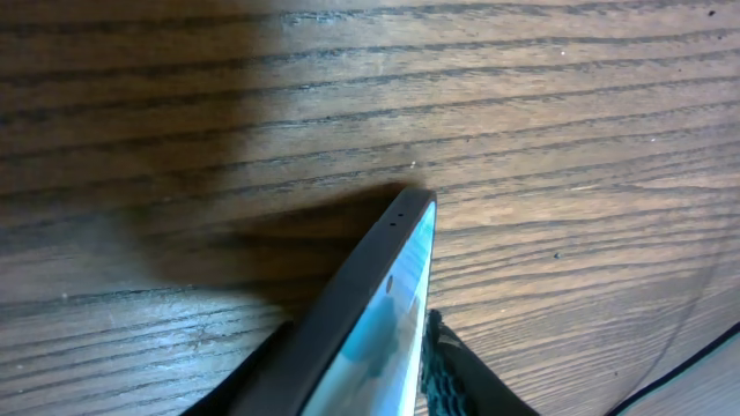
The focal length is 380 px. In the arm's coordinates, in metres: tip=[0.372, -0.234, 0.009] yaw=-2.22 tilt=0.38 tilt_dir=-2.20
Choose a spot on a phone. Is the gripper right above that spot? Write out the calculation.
Phone: pixel (387, 294)
Spot straight below the gripper: (367, 341)
Gap right in the image ≈ -0.001 m
Gap up in the image ≈ 0.024 m
Image right, in the arm's axes = (cos(yaw), sin(yaw)) = (cos(-2.22), sin(-2.22)) = (-0.605, -0.797)
Image up, in the arm's axes = (-sin(yaw), cos(yaw)) = (0.797, -0.605)
Move = gap right × image right + gap up × image up = -0.001 × (-0.605, -0.797) + 0.024 × (0.797, -0.605) = (0.020, -0.014) m
New position = tip + move = (0.372, -0.234) + (0.020, -0.014) = (0.392, -0.248) m
Distance to move = √(0.020² + (-0.014)²) = 0.024 m
Lined up (within 0.02 m)? 0.024 ≥ 0.02, so no
